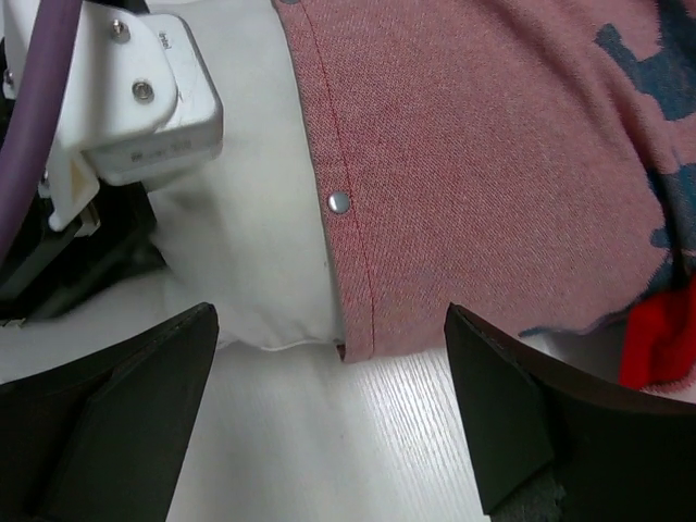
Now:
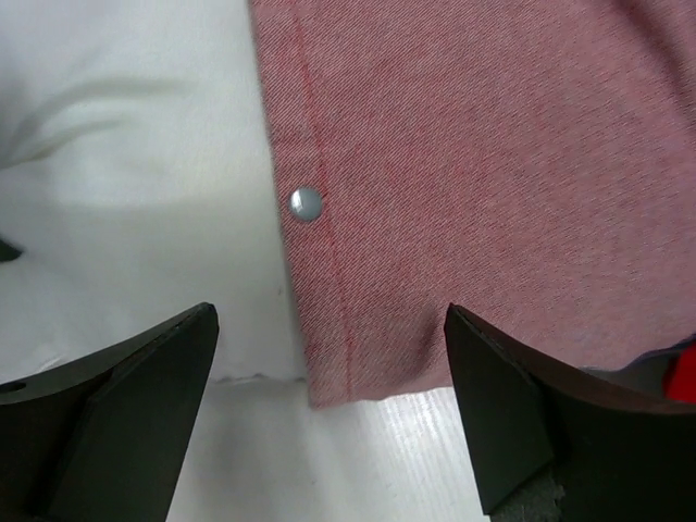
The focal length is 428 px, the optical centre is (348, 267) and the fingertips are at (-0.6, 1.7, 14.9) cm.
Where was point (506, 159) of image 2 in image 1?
[472, 167]
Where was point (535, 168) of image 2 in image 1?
[493, 172]
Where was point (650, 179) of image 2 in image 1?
[577, 176]
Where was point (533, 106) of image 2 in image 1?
[488, 131]
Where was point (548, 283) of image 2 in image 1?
[512, 252]
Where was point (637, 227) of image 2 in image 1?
[573, 211]
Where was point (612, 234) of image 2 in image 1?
[555, 216]
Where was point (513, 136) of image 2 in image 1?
[476, 152]
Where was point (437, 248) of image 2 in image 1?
[429, 228]
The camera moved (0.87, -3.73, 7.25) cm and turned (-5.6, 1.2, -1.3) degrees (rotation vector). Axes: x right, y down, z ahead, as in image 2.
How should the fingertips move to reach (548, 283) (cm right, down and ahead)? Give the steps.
Match in image 1: (512, 252)
Lens distortion: small
Corrected for the turn = (512, 252) rotated by (5.6, -1.2, 1.3) degrees = (504, 214)
Disparity in y = 214 - 283 = -69 px
Pixels from centre = 214 - 267 = -53 px
Depth = (focal length * move down - pixels from centre * move ahead) / disparity = (428 * (-3.73) - (-53) * 7.25) / (-69) = (-1596.44 - (-384.25)) / (-69) = -1212.19 / (-69) = 17.6 cm
Right of the camera = (x - centre x) * depth / focal length = (548 - 348) * 17.6 / 428 = 8.2 cm
Down from the camera = (y - centre y) * depth / focal length = (283 - 267) * 17.6 / 428 = 0.7 cm
Offset = (right, down, depth) - fingertips = (8.2, 0.7, 17.6) - (-0.6, 1.7, 14.9) = (8.8, -1.0, 2.7) cm
Between the fingers? no
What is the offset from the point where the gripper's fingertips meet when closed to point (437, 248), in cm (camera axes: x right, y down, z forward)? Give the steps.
Match in image 1: (429, 228)
Lens distortion: small
Corrected for the turn = (429, 228) rotated by (5.6, -1.2, 1.3) degrees = (422, 187)
Disparity in y = 187 - 248 = -61 px
Pixels from centre = 187 - 267 = -80 px
Depth = (focal length * move down - pixels from centre * move ahead) / disparity = (428 * (-3.73) - (-80) * 7.25) / (-61) = (-1596.44 - (-580)) / (-61) = -1016.44 / (-61) = 16.7 cm
Right of the camera = (x - centre x) * depth / focal length = (437 - 348) * 16.7 / 428 = 3.5 cm
Down from the camera = (y - centre y) * depth / focal length = (248 - 267) * 16.7 / 428 = -0.7 cm
Offset = (right, down, depth) - fingertips = (3.5, -0.7, 16.7) - (-0.6, 1.7, 14.9) = (4.1, -2.4, 1.8) cm
Between the fingers? no
